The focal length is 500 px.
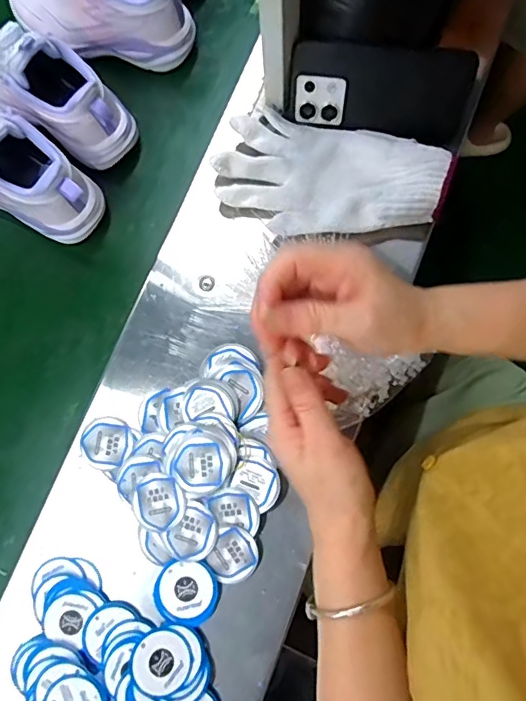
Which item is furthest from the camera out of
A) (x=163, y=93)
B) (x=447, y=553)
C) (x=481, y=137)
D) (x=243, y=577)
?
(x=481, y=137)

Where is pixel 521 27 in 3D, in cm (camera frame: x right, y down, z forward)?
(42.7, -53.4, 82.7)

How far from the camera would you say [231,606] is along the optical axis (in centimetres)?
41.6

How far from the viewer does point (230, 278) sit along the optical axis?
473 mm

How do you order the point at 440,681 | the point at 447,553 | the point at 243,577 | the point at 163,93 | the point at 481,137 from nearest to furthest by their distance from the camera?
the point at 440,681 → the point at 447,553 → the point at 243,577 → the point at 163,93 → the point at 481,137

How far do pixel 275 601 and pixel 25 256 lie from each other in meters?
0.406

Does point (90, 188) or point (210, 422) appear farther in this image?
point (90, 188)

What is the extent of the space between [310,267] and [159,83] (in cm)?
38.4

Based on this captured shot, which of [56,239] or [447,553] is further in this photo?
[56,239]

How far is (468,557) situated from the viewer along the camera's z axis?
0.293 m

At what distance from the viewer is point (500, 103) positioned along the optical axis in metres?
1.200

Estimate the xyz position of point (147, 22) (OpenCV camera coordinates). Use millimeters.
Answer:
(-115, -327, 499)

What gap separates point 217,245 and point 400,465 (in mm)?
293

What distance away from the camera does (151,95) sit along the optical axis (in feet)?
1.789

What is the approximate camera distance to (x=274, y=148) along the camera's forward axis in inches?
18.85

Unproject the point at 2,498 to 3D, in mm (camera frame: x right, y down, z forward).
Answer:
(-245, 139, 470)

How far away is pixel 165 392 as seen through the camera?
1.494 ft

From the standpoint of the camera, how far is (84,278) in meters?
0.505

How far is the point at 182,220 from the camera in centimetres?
49.9

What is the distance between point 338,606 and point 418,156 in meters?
0.375

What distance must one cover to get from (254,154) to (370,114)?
117 millimetres

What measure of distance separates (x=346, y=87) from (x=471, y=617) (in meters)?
0.433

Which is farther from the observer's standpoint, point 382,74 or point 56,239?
point 56,239
